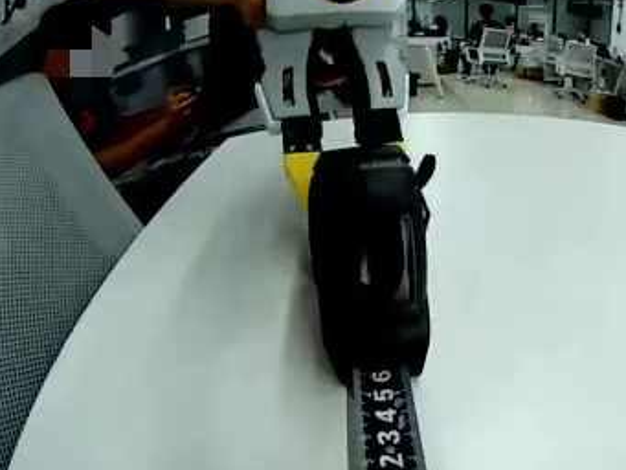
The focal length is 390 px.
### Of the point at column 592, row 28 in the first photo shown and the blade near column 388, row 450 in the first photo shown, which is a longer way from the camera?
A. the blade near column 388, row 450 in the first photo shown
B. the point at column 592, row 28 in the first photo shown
B

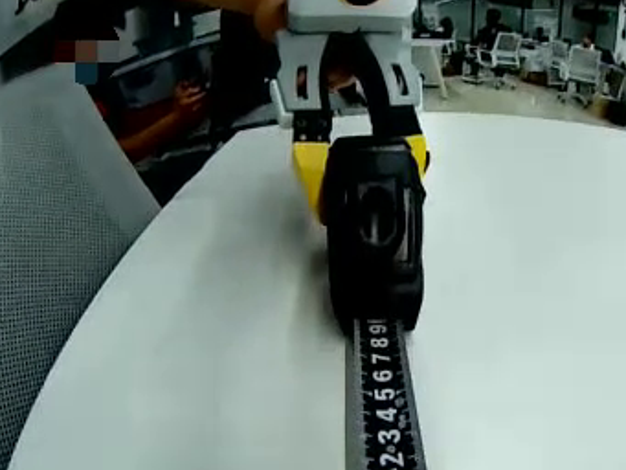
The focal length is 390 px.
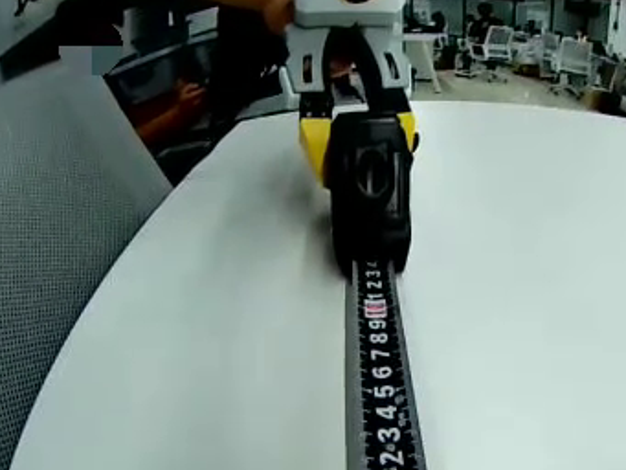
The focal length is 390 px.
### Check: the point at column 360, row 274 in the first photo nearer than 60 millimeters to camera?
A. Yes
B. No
B

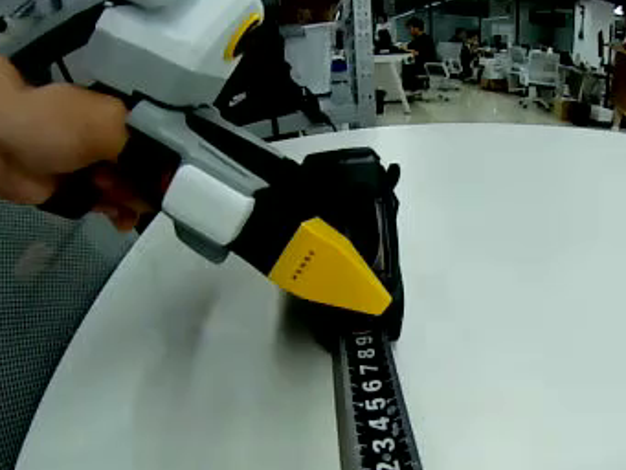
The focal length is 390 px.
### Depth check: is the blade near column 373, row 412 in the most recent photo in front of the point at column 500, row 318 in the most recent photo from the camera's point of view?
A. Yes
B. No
A

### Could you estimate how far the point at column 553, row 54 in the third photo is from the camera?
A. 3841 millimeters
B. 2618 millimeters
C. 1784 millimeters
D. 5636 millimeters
A

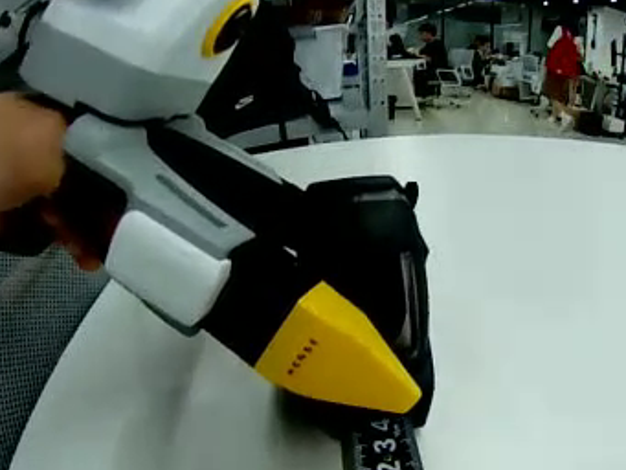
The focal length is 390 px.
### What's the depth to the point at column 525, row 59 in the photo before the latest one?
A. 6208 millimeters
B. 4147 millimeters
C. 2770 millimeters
B

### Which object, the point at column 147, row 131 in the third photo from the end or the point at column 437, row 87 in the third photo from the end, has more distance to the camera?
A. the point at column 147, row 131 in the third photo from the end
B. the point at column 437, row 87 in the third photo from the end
B

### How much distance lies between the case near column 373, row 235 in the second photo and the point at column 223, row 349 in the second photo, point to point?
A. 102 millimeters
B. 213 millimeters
A

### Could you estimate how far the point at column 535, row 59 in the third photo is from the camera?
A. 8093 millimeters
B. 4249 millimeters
B

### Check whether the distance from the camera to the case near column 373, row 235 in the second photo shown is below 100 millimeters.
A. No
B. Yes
A

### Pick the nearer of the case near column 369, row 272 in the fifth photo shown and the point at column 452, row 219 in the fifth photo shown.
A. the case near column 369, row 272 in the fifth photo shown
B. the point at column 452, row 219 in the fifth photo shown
A

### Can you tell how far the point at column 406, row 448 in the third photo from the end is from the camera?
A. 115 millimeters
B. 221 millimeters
A

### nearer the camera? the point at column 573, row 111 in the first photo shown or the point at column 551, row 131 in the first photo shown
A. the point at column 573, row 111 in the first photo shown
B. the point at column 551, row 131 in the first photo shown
B

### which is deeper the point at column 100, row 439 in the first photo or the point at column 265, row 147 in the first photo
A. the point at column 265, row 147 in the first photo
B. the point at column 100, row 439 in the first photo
A

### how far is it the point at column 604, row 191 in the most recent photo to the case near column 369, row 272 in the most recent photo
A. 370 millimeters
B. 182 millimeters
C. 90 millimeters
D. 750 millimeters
A

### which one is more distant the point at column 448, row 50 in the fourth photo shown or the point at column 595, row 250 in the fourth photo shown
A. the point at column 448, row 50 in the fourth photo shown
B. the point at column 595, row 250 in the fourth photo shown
A

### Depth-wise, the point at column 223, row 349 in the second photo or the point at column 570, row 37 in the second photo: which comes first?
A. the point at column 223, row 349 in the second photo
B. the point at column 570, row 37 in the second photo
A

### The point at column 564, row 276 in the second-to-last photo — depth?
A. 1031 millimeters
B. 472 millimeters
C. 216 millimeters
C

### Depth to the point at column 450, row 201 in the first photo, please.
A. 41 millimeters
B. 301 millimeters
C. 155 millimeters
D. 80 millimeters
B

